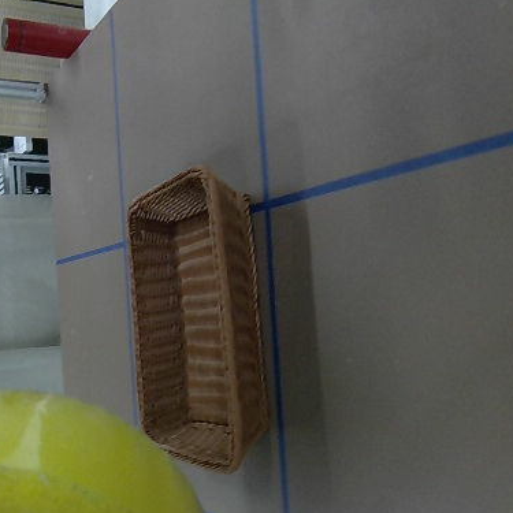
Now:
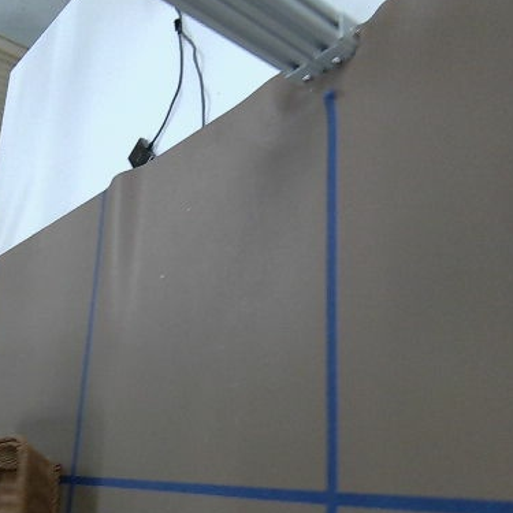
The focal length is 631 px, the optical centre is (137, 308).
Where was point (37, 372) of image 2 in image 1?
[195, 108]
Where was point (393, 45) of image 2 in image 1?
out of view
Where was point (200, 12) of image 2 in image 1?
out of view
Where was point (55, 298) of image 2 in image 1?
[200, 14]
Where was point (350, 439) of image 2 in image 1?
out of view
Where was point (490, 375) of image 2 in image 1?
out of view
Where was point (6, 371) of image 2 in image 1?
[154, 123]
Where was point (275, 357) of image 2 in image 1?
out of view
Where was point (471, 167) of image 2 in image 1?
out of view
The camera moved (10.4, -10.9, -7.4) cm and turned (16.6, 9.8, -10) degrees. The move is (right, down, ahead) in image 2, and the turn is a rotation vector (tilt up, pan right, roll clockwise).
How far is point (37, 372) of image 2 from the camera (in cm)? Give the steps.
In image 1: (195, 108)
Lens distortion: small
Without the rotation = (195, 108) rotated by (-16.6, -9.8, 10) degrees = (103, 300)
Shift in y = 300 − 372 = -72 px
Pixels from centre = 300 − 308 = -8 px
Depth = (focal length × move down − pixels from centre × move ahead) / shift = (631 × (-10.9) − (-8) × (-7.4)) / (-72) = (-6877.9 − 59.2) / (-72) = -6937.1 / (-72) = 96.3 cm
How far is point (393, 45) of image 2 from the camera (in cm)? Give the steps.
In image 1: out of view, so can't triangulate
Depth ≈ 53.1 cm
